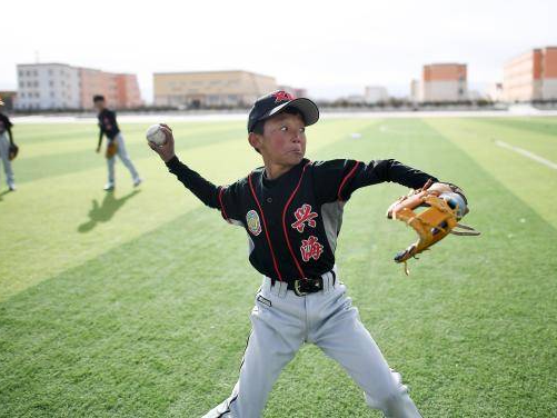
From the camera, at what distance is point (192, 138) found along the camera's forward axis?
24217 mm

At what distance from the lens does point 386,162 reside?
220cm

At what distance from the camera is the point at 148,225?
7363 millimetres

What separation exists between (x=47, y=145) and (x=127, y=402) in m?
21.4

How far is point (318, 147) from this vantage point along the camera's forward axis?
60.2 feet

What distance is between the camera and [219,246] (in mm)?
6290

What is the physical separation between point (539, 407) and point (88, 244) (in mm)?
5686

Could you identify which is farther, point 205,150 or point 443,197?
point 205,150

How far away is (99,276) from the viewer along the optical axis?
521cm

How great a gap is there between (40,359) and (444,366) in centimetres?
309

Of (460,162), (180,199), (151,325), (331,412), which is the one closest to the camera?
(331,412)

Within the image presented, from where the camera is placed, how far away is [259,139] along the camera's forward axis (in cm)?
254

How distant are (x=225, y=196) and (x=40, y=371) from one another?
2028 mm

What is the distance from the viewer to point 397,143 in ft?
62.0

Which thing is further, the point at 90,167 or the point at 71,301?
the point at 90,167

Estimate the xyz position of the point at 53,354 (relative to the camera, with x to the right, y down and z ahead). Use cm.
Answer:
(-180, 116, 360)

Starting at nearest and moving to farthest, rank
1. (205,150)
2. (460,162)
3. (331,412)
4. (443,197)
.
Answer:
1. (443,197)
2. (331,412)
3. (460,162)
4. (205,150)

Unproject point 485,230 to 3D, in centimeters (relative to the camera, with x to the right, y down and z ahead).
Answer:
(309, 32, 675)

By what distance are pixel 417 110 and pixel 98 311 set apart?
6162 cm

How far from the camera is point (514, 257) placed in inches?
221

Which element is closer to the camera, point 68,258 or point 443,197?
point 443,197

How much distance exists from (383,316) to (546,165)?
1119 centimetres

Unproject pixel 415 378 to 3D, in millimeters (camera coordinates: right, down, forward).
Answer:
(967, 1200, 3187)
